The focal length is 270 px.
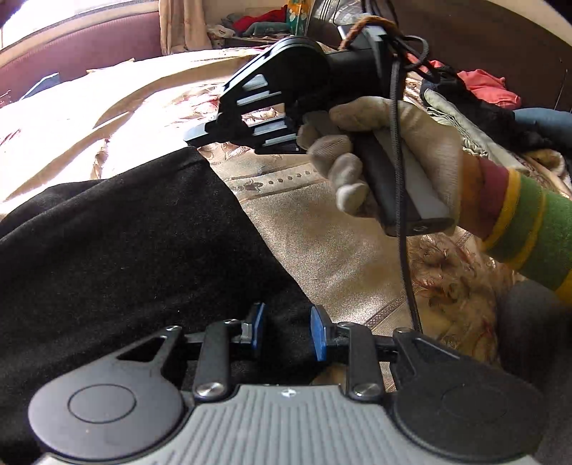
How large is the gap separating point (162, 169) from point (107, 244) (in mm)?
77

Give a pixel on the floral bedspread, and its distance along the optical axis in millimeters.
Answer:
[321, 235], 213 millimeters

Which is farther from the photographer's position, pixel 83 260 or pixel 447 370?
pixel 83 260

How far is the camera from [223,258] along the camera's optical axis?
0.173m

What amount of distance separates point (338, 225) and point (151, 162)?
16.9 cm

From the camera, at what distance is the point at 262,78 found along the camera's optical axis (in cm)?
17.8

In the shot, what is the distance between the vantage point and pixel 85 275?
0.469 ft

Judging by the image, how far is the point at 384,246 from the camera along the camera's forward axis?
8.21 inches

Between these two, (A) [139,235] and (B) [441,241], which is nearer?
(A) [139,235]

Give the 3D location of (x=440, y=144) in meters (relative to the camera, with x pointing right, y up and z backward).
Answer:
(0.095, 0.063, -0.134)

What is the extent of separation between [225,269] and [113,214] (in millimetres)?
97

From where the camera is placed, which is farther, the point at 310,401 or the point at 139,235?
the point at 139,235

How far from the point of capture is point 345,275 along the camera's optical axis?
0.191 metres

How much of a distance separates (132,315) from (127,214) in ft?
0.261

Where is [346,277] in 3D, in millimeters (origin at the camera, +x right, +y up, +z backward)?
(44, -22, -190)

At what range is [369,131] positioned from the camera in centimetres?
15.1

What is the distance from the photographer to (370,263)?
0.197 metres

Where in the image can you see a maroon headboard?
(72,47)

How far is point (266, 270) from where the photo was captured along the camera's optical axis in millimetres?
176
